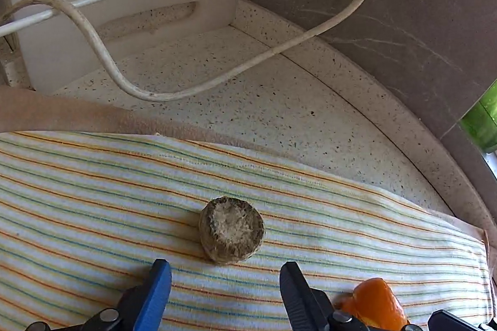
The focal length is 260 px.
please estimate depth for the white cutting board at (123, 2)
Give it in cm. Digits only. 16.9
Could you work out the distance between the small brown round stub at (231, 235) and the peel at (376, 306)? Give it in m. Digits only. 0.088
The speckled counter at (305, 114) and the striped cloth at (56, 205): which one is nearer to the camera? striped cloth
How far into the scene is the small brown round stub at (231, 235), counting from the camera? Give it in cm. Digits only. 12.6
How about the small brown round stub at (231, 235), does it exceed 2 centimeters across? yes
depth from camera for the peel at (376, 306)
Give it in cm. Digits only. 11.1
